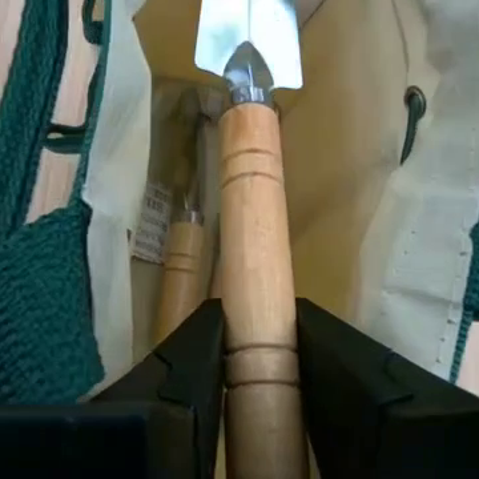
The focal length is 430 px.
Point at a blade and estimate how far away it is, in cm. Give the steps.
Location: (246, 45)
Opposite edges: (197, 45), (298, 45)
Span in the image = 298 - 197 = 101 px
Actual span ≈ 3.0 cm
Distance from the camera = focal length · actual span / span in the image = 430 · 3.0 / 101 = 12.8 cm
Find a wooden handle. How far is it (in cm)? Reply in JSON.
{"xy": [265, 431], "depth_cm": 8.1}
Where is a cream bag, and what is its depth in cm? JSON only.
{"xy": [377, 260], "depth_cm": 10.0}
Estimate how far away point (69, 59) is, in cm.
23.1
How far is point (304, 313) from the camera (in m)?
0.10
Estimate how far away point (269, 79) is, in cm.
11.8
